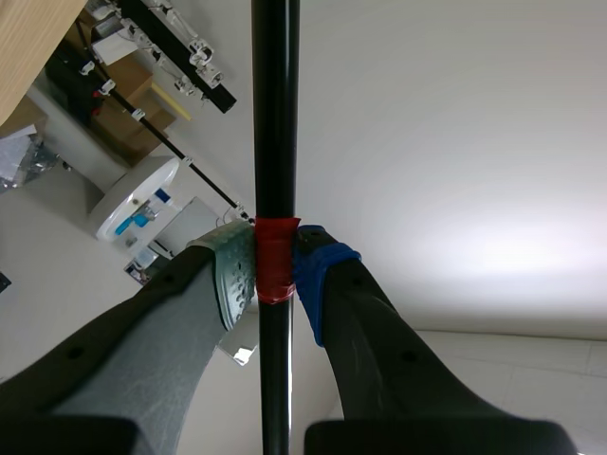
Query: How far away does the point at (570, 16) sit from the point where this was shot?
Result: 0.89 metres.
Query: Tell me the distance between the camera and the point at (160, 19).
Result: 1.47 metres.
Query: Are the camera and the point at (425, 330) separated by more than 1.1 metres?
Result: Yes.
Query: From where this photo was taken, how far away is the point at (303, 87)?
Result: 1.47 metres.
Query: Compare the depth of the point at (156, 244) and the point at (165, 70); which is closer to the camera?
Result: The point at (165, 70).
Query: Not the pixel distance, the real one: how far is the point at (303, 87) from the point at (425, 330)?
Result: 1.79 metres.
